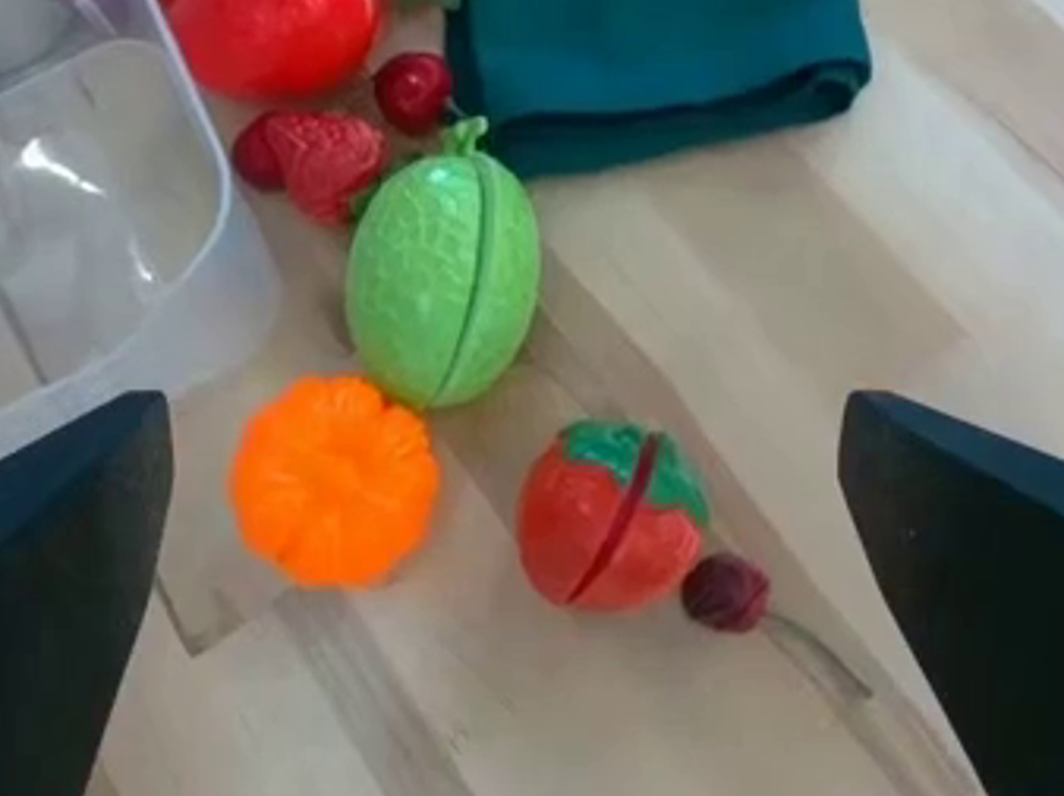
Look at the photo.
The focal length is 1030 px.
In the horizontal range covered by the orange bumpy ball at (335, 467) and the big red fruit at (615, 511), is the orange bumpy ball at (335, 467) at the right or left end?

Left

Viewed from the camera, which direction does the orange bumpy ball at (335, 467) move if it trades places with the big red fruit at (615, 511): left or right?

Right

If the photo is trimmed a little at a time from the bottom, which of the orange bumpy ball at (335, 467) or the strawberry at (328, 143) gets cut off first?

The orange bumpy ball

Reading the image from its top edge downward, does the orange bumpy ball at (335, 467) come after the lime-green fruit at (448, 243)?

Yes

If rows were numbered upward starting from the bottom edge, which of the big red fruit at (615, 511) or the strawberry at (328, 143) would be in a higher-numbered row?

The strawberry

